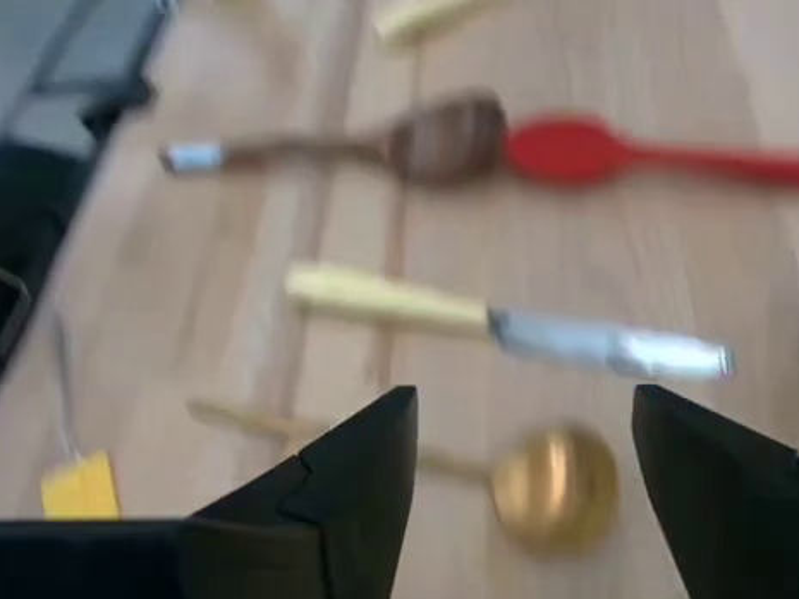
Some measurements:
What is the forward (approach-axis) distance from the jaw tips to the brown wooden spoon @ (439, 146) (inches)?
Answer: 8.7 inches.
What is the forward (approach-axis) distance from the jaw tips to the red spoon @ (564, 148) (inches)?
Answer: 8.1 inches.
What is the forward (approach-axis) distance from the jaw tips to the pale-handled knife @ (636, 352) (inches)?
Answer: 4.9 inches.
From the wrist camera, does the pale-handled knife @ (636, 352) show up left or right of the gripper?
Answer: Right.
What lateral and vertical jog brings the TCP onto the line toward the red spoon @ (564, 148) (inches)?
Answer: Right by 1.5 inches; up by 1.3 inches.
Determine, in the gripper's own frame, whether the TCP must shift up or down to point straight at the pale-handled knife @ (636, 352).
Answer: Down.
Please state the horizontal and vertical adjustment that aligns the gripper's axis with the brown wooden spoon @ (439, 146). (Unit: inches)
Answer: Left by 1.1 inches; up by 1.3 inches.
